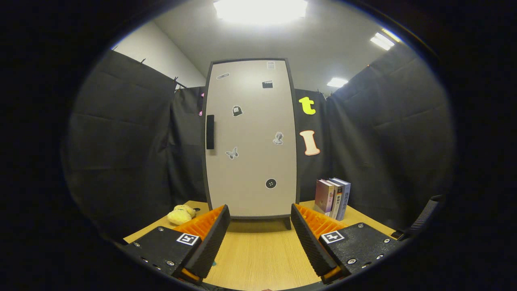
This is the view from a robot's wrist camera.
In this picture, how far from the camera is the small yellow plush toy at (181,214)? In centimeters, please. I'd say 45.6cm.
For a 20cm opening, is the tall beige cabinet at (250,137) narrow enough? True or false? false
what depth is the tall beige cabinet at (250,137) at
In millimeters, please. Maybe 471mm.
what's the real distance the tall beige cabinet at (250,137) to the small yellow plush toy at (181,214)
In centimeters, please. About 50.7cm, straight-line.
